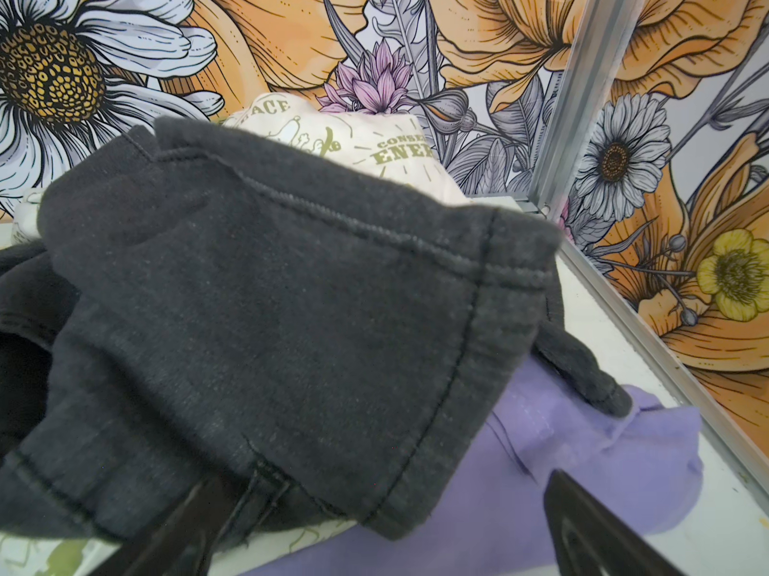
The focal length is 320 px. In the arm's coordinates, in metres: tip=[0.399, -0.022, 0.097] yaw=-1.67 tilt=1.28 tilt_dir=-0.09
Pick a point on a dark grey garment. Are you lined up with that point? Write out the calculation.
Dark grey garment: at (259, 305)
Going straight down, the gripper lands at: (379, 506)
Error right in the image ≈ -0.038 m
Error up in the image ≈ 0.042 m
Image right, in the arm's axes = (cos(yaw), sin(yaw)) = (cos(-1.67), sin(-1.67)) = (-0.099, -0.995)
Image up, in the arm's axes = (-sin(yaw), cos(yaw)) = (0.995, -0.099)
Move = error right * image right + error up * image up = -0.038 * (-0.099, -0.995) + 0.042 * (0.995, -0.099) = (0.046, 0.034) m
Goal = tip + move = (0.399, -0.022) + (0.046, 0.034) = (0.445, 0.012) m
Length of the move = sqrt(0.046^2 + 0.034^2) = 0.057 m
Lined up (within 0.02 m)? 0.057 >= 0.02, so no
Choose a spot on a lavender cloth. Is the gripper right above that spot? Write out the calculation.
Lavender cloth: at (630, 459)
Going straight down, the gripper lands at: (379, 506)
Error right in the image ≈ 0.121 m
Error up in the image ≈ 0.032 m
Image right, in the arm's axes = (cos(yaw), sin(yaw)) = (cos(-1.67), sin(-1.67)) = (-0.099, -0.995)
Image up, in the arm's axes = (-sin(yaw), cos(yaw)) = (0.995, -0.099)
Move = error right * image right + error up * image up = 0.121 * (-0.099, -0.995) + 0.032 * (0.995, -0.099) = (0.020, -0.124) m
Goal = tip + move = (0.399, -0.022) + (0.020, -0.124) = (0.419, -0.146) m
Length of the move = sqrt(0.020^2 + (-0.124)^2) = 0.126 m
Lined up (within 0.02 m)? 0.126 >= 0.02, so no
